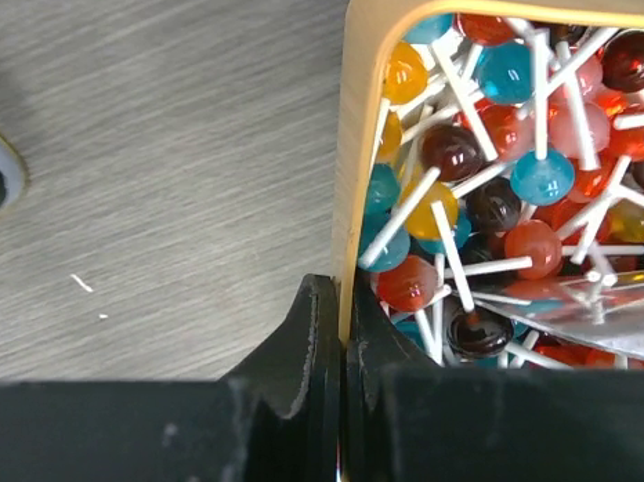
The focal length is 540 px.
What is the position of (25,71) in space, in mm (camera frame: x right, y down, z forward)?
(-112, -65, 209)

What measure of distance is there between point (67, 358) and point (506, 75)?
0.22 metres

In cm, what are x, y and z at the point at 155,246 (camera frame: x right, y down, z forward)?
(-7.1, 0.2, 23.6)

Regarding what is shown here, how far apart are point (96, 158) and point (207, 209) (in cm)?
4.8

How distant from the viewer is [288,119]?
215 mm

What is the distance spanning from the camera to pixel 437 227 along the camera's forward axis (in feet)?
0.53

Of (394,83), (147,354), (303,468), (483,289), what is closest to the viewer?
(303,468)

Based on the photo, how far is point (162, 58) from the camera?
0.679 ft

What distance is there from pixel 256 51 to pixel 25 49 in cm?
8.6

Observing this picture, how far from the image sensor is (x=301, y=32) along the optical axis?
20.3 cm

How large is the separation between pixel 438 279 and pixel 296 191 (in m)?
0.08

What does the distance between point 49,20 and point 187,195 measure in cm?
8.1

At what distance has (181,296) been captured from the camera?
0.24 metres

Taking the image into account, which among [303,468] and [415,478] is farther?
[303,468]

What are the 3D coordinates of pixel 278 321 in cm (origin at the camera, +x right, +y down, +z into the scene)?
(-1.9, 3.6, 25.0)

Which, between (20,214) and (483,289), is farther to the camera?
(20,214)

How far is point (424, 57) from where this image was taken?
15.5cm

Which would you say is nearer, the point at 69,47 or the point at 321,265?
the point at 69,47

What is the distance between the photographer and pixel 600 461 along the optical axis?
31mm

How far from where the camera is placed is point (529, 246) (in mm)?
176

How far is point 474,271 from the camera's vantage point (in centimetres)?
17.7

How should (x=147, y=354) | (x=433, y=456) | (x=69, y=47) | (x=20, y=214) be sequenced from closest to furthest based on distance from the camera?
(x=433, y=456)
(x=69, y=47)
(x=20, y=214)
(x=147, y=354)

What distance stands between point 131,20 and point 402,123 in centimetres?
11.2
